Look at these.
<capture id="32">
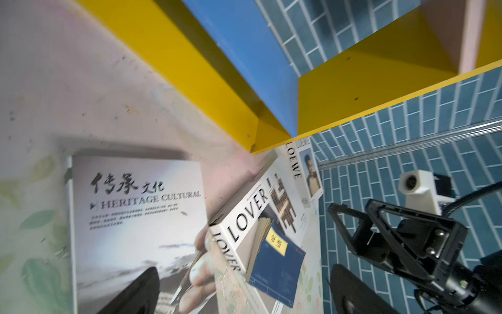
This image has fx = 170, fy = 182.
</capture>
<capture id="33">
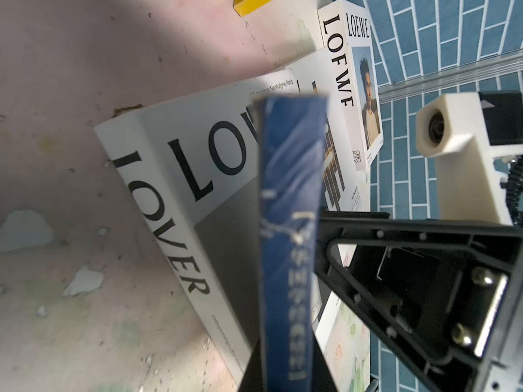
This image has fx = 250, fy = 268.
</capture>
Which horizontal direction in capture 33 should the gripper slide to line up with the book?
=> Right
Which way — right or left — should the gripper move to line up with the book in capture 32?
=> Left
